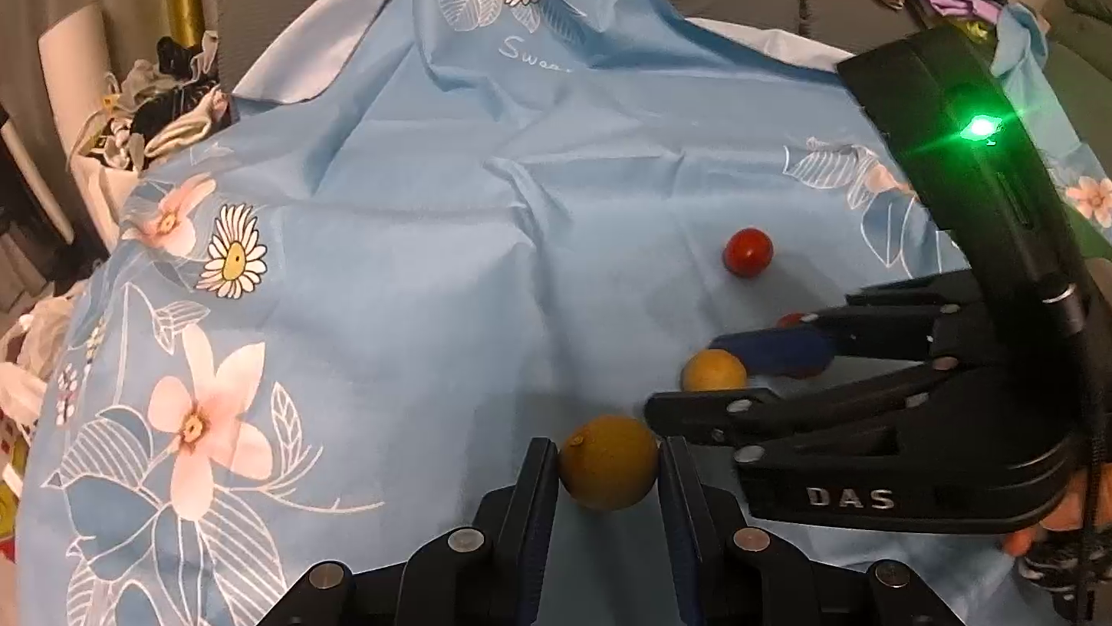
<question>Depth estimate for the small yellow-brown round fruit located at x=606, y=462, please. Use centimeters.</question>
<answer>10.7</answer>
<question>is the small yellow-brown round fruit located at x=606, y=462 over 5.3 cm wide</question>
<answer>No.</answer>
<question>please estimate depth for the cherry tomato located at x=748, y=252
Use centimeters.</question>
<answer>24.1</answer>
